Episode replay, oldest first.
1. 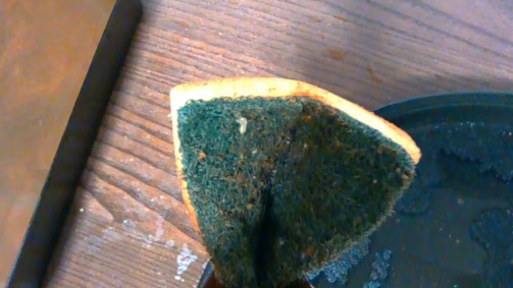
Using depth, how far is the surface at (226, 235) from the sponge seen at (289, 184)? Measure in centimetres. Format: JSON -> {"value_cm": 1.8}
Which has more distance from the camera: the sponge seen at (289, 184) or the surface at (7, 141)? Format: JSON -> {"value": "surface at (7, 141)"}
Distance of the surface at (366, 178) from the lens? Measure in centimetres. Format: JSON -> {"value_cm": 6.9}
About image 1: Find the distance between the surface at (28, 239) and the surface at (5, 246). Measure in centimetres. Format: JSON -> {"value_cm": 5.4}
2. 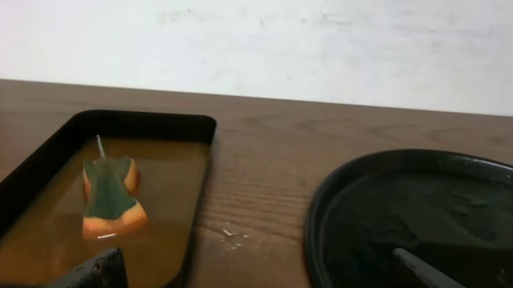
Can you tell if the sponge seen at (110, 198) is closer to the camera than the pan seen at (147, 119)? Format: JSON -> {"value": true}
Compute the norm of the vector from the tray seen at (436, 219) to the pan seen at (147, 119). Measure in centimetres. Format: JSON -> {"value_cm": 37.0}
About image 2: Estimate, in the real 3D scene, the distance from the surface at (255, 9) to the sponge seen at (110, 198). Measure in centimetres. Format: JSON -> {"value_cm": 37.9}
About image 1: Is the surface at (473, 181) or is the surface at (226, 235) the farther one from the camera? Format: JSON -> {"value": "surface at (473, 181)"}
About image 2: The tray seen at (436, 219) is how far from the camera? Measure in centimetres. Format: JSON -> {"value_cm": 34.8}
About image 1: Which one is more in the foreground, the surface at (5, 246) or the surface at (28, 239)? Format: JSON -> {"value": "surface at (28, 239)"}
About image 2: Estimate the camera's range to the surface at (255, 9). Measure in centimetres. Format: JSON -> {"value_cm": 54.0}
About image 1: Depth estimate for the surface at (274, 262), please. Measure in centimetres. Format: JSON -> {"value_cm": 7.5}
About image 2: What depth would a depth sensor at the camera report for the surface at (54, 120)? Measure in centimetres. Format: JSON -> {"value_cm": 50.0}
